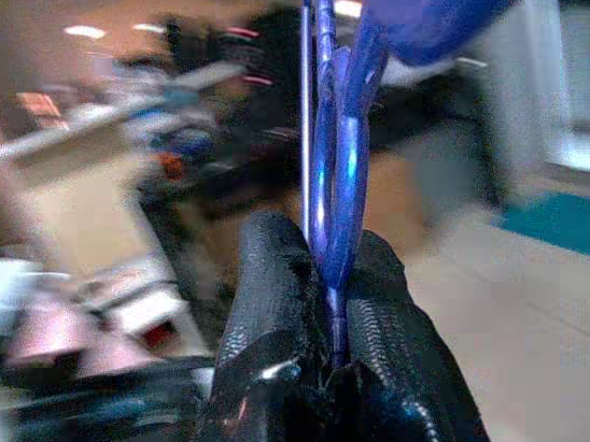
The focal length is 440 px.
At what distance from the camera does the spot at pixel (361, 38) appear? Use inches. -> 2.6 in.
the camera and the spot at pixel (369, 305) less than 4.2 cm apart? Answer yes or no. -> No.
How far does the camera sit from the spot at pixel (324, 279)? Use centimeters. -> 7.4 cm.
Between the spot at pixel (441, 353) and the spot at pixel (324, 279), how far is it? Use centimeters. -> 2.1 cm.
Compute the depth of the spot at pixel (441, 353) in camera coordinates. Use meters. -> 0.066 m.
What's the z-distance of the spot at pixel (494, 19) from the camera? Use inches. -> 2.4 in.
